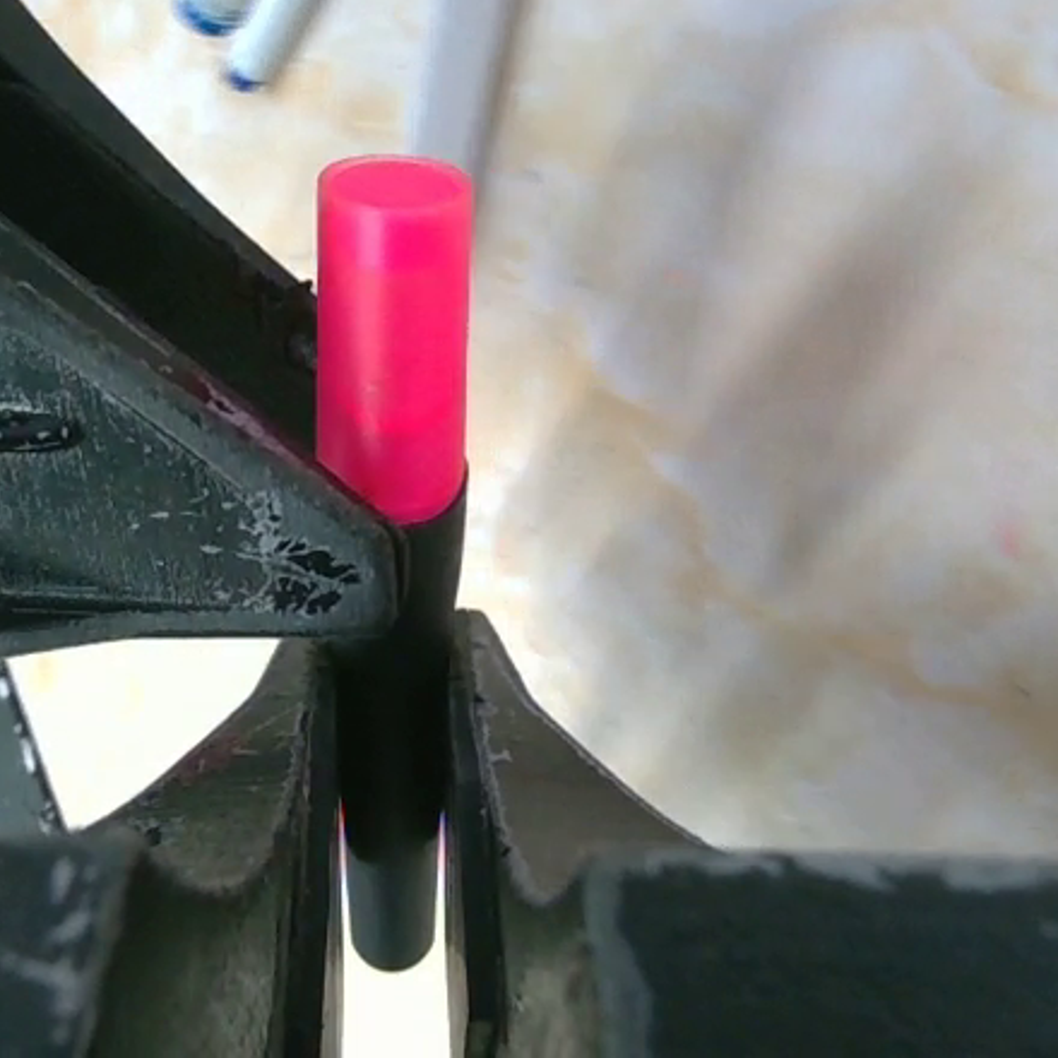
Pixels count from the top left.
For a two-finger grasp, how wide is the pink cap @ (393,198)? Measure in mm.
14 millimetres

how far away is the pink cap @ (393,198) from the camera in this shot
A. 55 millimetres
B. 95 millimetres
B

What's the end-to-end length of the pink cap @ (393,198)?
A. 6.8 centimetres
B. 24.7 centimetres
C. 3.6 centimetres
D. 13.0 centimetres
C

